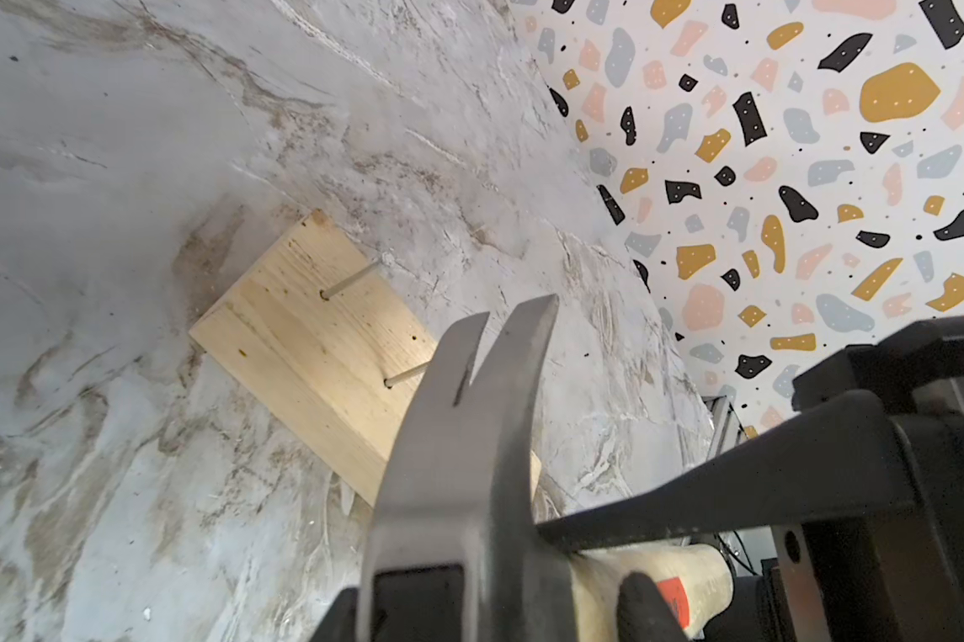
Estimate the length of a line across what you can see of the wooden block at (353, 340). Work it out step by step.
Real size ≈ 8.2 cm
Edge pixels: (279, 419), (398, 295)
Apparent size = √((398 − 279)² + (419 − 295)²) = 172 px
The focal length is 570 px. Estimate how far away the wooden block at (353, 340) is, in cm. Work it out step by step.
Distance = focal length × real size ÷ apparent size = 570 × 8.2 ÷ 172 = 27.2 cm
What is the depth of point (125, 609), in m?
0.21
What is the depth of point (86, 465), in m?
0.21
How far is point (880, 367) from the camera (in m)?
0.13
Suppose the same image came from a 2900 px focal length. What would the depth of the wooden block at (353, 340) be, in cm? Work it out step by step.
Distance = focal length × real size ÷ apparent size = 2900 × 8.2 ÷ 172 = 138.3 cm
